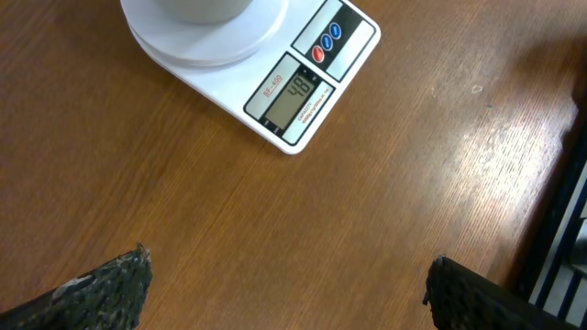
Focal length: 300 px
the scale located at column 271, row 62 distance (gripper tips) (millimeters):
210
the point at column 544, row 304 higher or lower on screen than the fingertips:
lower
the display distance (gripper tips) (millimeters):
199
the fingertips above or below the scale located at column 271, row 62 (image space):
below
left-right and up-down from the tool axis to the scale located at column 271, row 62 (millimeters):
19 left, 38 up
